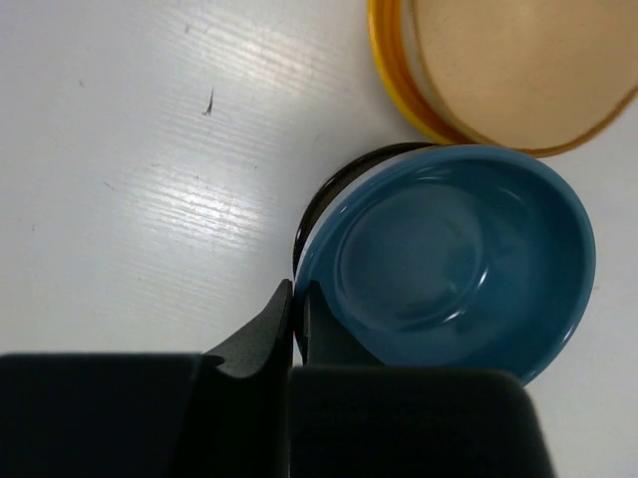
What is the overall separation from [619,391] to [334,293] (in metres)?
0.267

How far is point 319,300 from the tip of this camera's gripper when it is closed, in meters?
0.031

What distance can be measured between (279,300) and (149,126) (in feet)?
0.513

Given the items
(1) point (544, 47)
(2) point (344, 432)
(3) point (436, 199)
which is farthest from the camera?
(1) point (544, 47)

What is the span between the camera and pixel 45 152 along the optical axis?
8.75 inches

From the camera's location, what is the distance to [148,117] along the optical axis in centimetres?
21.9

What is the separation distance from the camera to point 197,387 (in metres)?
0.035

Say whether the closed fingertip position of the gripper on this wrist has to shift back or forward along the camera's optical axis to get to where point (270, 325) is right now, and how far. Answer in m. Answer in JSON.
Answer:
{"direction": "back", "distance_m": 0.053}

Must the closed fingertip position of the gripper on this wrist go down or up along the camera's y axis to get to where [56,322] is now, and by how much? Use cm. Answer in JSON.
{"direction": "down", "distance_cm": 3.6}

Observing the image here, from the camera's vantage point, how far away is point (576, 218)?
0.140m

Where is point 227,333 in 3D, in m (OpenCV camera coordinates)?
(-0.061, 0.062, 0.263)

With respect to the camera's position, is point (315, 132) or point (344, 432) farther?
point (315, 132)

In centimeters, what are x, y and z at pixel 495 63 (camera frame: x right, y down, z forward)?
(9.2, -9.2, 20.0)

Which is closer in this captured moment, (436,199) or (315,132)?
(436,199)

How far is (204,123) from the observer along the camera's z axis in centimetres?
22.1

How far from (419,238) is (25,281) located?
0.798 feet

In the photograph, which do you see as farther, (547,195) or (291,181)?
(291,181)

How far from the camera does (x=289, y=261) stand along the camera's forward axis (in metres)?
0.249

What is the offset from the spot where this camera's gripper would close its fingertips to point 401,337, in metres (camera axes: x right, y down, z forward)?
(0.046, 0.028, 0.039)

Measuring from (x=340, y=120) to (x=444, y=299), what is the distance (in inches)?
4.50

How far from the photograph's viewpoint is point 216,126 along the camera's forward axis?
0.222m

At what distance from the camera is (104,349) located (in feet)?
0.862

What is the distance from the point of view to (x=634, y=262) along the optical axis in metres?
0.260

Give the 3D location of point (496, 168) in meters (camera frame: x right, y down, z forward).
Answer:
(0.066, -0.027, 0.143)

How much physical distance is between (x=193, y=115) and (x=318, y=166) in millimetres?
76

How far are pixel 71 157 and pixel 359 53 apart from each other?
0.175 m

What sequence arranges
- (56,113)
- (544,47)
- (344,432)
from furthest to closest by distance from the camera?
(56,113), (544,47), (344,432)
